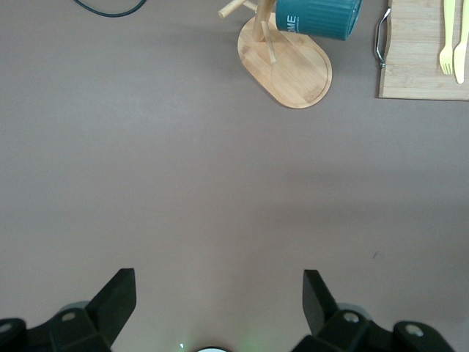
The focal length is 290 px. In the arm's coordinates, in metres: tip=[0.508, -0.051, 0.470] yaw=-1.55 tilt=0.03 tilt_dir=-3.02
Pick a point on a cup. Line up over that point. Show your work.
Cup: at (319, 17)
Going straight down, the gripper lands at: (231, 181)
Error right in the picture ~ 0.123 m
Error up in the picture ~ 0.241 m
Picture right, in the arm's axes = (cos(yaw), sin(yaw)) = (cos(-1.55), sin(-1.55)) = (0.021, -1.000)
Picture up, in the arm's axes = (-sin(yaw), cos(yaw)) = (1.000, 0.021)
Move = error right * picture right + error up * picture up = 0.123 * (0.021, -1.000) + 0.241 * (1.000, 0.021) = (0.244, -0.118) m
Goal = tip + move = (0.508, -0.051) + (0.244, -0.118) = (0.752, -0.169) m
Length of the move = sqrt(0.244**2 + (-0.118)**2) = 0.271 m
Already lined up (within 0.02 m)? 0.271 >= 0.02, so no
